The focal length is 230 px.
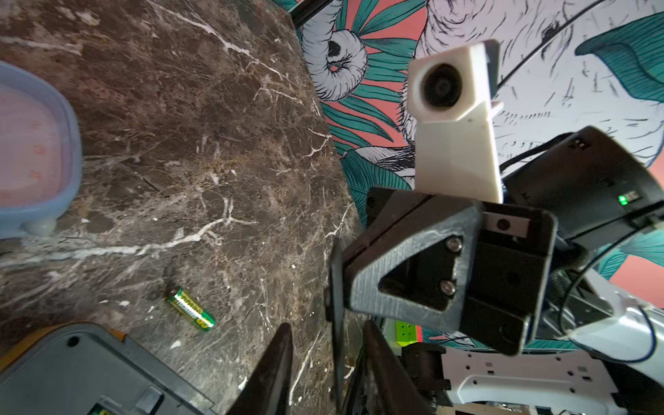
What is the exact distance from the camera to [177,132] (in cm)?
25.3

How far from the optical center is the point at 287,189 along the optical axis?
396 millimetres

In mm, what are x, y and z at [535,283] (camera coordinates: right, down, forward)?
(100, 37, 111)

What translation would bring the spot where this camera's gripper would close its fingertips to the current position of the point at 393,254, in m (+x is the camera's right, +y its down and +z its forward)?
(0.028, -0.030, 0.002)

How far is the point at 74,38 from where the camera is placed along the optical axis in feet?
0.639

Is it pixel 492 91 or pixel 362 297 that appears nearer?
pixel 362 297

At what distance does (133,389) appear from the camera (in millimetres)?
146

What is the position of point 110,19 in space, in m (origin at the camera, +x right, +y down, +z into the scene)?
(-0.206, -0.164, 0.222)

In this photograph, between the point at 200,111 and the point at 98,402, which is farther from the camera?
the point at 200,111

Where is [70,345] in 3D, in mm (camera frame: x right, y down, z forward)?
(-143, 76, 130)

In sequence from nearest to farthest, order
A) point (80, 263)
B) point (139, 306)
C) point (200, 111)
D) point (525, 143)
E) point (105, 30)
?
point (80, 263), point (139, 306), point (105, 30), point (200, 111), point (525, 143)

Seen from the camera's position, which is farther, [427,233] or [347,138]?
[347,138]

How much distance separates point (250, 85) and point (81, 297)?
1.073ft

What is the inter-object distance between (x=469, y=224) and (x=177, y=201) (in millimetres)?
251

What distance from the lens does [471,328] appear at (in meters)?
0.123

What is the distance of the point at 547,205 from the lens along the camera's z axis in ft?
0.514

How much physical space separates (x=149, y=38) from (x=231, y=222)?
8.13 inches

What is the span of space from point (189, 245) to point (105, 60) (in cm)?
17.4

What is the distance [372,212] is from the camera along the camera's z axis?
16.6cm

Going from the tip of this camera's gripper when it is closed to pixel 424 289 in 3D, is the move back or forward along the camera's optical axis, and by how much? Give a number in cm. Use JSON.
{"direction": "forward", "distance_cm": 3.1}

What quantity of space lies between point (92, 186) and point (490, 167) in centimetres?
27.9

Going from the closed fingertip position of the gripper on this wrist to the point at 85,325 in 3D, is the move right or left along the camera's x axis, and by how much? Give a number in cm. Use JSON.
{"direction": "left", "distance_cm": 13.8}

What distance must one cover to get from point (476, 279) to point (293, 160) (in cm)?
35.6

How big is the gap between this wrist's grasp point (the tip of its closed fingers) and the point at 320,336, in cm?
31.9

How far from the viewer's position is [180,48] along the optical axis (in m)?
0.282

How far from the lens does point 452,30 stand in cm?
51.7

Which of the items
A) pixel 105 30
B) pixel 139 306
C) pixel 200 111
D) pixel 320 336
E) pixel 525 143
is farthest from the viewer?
pixel 525 143
